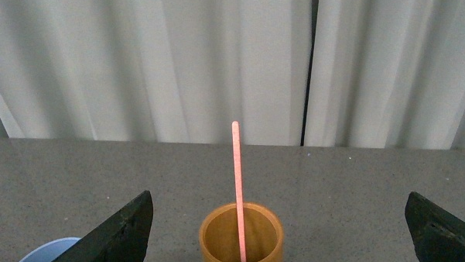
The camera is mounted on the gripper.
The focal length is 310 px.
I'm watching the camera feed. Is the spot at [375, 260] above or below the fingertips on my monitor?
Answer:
below
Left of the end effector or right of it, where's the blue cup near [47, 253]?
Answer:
left
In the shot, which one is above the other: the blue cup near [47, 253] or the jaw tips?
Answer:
the jaw tips
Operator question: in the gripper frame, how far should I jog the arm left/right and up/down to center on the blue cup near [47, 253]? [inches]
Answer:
left: 7.9, then down: 7.0
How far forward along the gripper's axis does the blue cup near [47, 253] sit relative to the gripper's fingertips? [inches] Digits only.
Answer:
4.7
